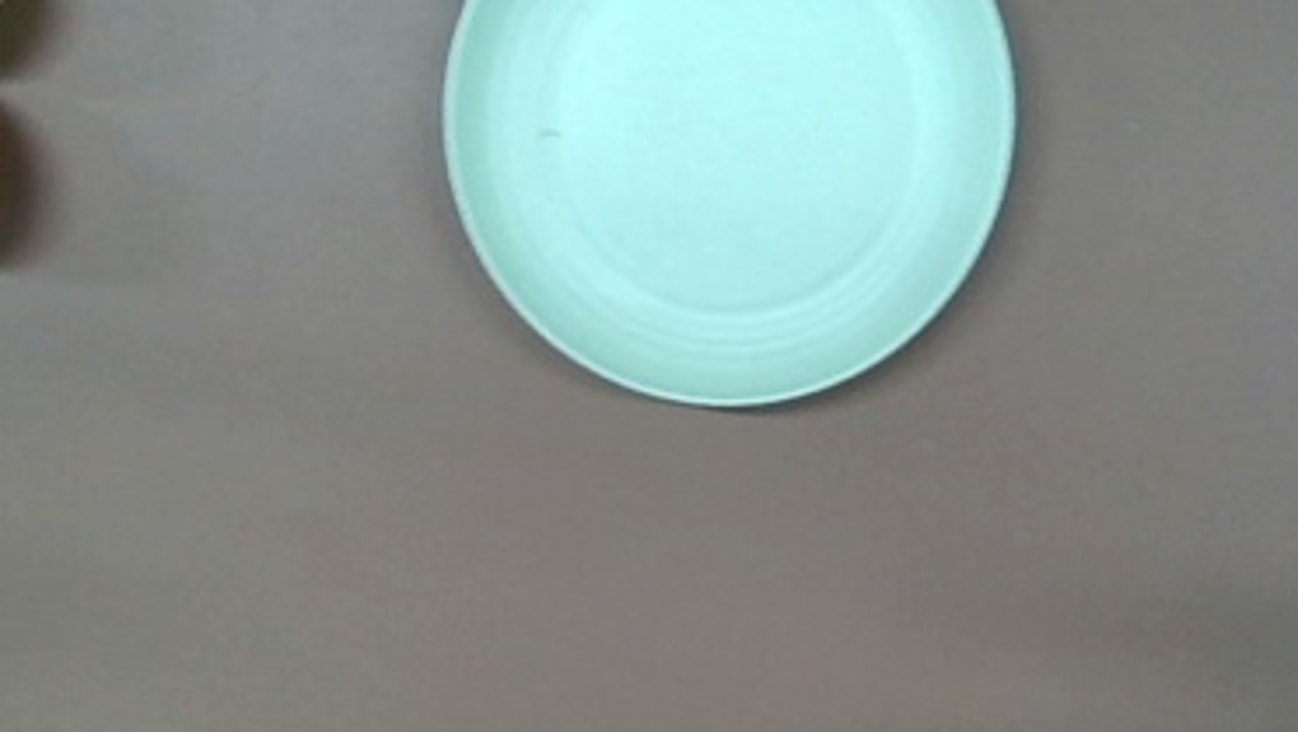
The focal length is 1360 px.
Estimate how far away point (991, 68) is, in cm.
53.7
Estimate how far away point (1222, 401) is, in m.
0.568
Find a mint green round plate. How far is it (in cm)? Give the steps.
Position in the image: (725, 92)
Opposite edges: (446, 113), (1012, 113)
Apparent size = 1012 - 446 = 566 px
Real size ≈ 22.9 cm
Distance from the camera = focal length · real size / apparent size = 1360 · 22.9 / 566 = 55.0 cm
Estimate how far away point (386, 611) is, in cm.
62.0
